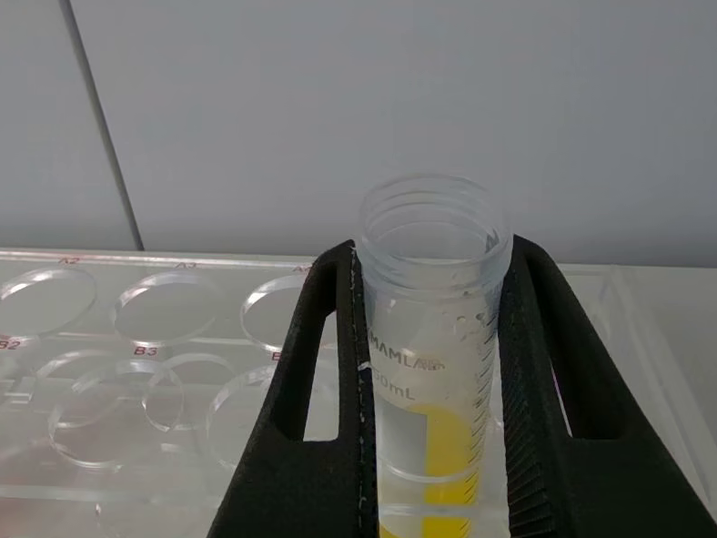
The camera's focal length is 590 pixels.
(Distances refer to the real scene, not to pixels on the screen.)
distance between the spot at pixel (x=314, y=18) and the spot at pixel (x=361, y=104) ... 4.1 cm
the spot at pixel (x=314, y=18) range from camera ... 24.8 cm
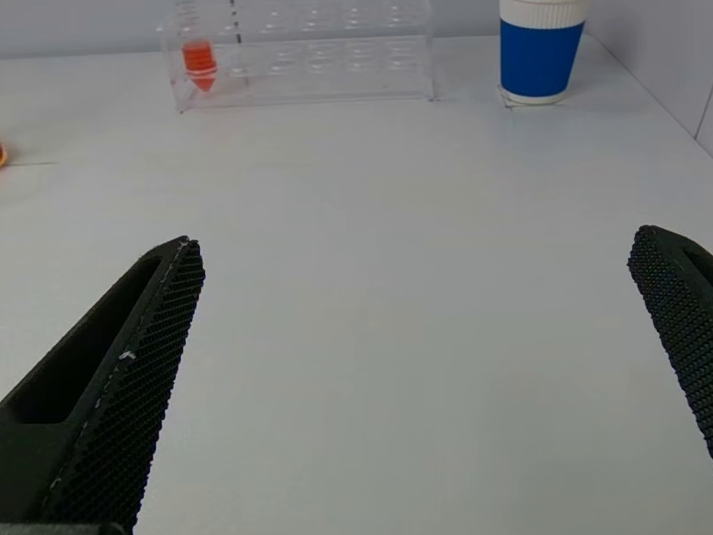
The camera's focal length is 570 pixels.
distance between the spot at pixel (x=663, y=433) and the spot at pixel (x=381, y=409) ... 12.3 cm
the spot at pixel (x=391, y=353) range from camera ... 28.7 cm
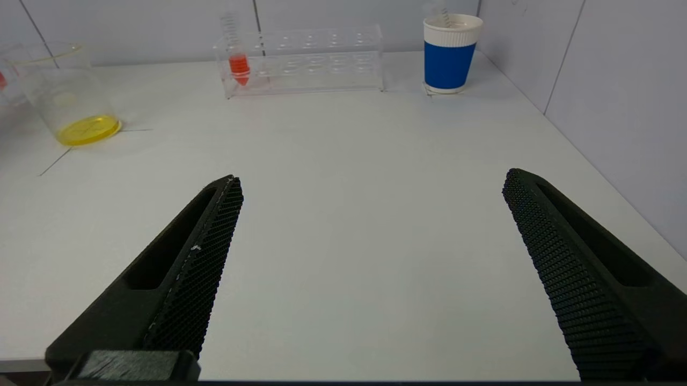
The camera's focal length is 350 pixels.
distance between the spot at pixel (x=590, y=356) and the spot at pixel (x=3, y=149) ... 60.8 cm
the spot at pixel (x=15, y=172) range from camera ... 39.2 cm
